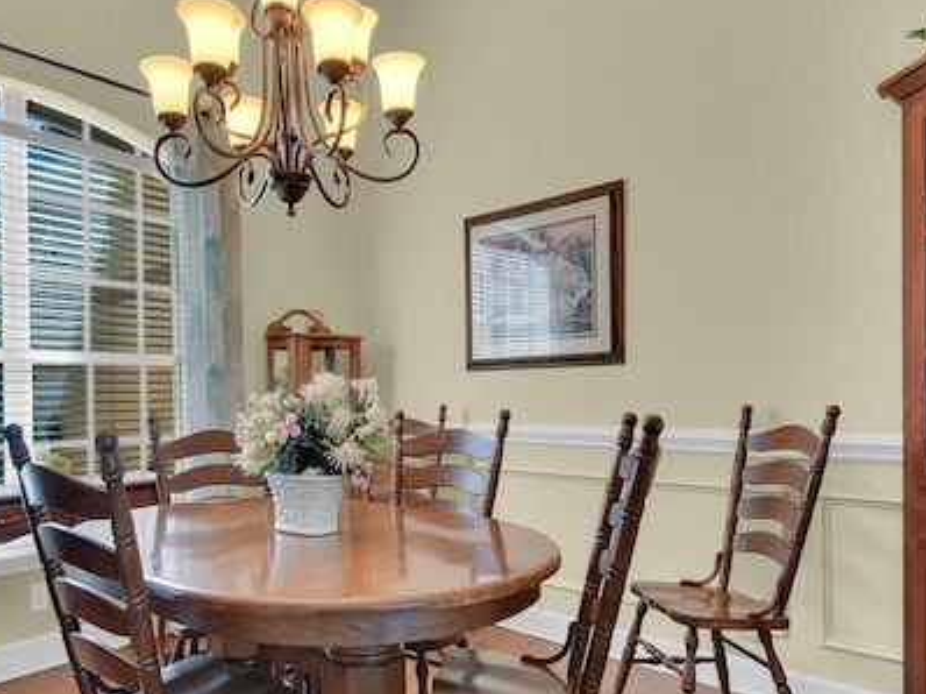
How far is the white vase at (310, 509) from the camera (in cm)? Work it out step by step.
Endpoints: (267, 486), (344, 486)
Actual span ≈ 19.5 cm
Apparent span = 344 − 267 = 77 px
Focal length ≈ 710 px
Distance from the camera = focal length × actual span ÷ apparent span = 710 × 19.5 ÷ 77 = 179.8 cm
